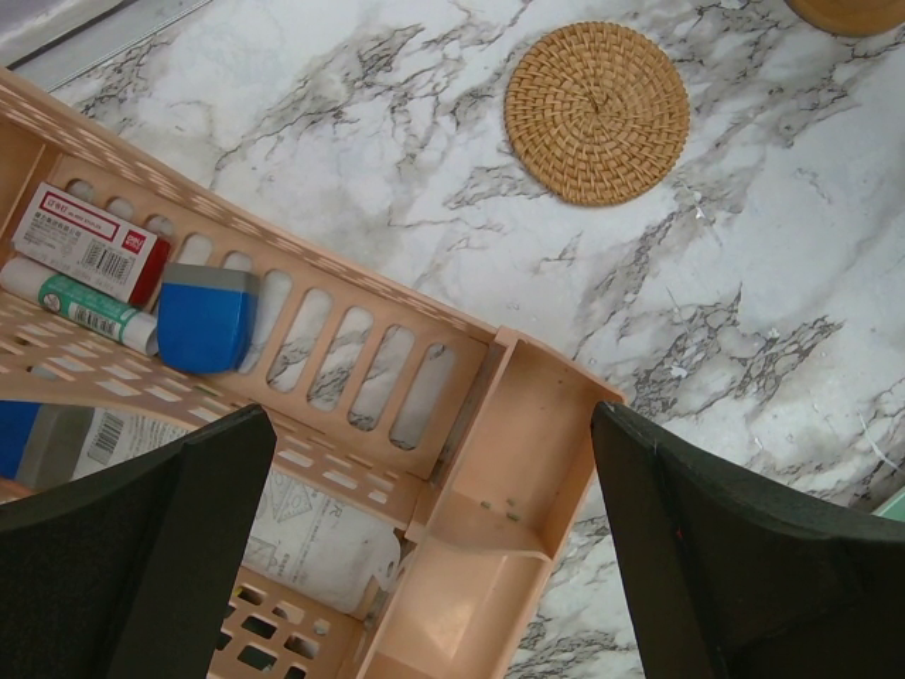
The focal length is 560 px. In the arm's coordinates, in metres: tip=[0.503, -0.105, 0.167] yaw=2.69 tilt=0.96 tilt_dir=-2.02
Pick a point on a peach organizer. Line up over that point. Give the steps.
Peach organizer: at (478, 498)
Going straight down, the gripper lands at: (446, 406)
Error right in the image ~ 0.017 m
Error up in the image ~ -0.049 m
Image right, in the arm's axes = (cos(yaw), sin(yaw)) = (cos(2.69), sin(2.69)) = (-0.900, 0.436)
Image up, in the arm's axes = (-sin(yaw), cos(yaw)) = (-0.436, -0.900)
Move = error right * image right + error up * image up = 0.017 * (-0.900, 0.436) + (-0.049) * (-0.436, -0.900) = (0.006, 0.052) m
New position = tip + move = (0.503, -0.105) + (0.006, 0.052) = (0.509, -0.053) m
Distance to move = sqrt(0.006**2 + 0.052**2) = 0.052 m
Lined up already (within 0.02 m)? 0.052 >= 0.02, so no
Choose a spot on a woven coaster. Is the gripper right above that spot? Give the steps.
Woven coaster: at (596, 95)
Going straight down, the gripper lands at: (446, 406)
Error right in the image ~ 0.082 m
Error up in the image ~ 0.164 m
Image right, in the arm's axes = (cos(yaw), sin(yaw)) = (cos(2.69), sin(2.69)) = (-0.900, 0.436)
Image up, in the arm's axes = (-sin(yaw), cos(yaw)) = (-0.436, -0.900)
Move = error right * image right + error up * image up = 0.082 * (-0.900, 0.436) + 0.164 * (-0.436, -0.900) = (-0.145, -0.112) m
New position = tip + move = (0.503, -0.105) + (-0.145, -0.112) = (0.358, -0.217) m
Distance to move = sqrt((-0.145)**2 + (-0.112)**2) = 0.183 m
Lined up (within 0.02 m)? 0.183 >= 0.02, so no
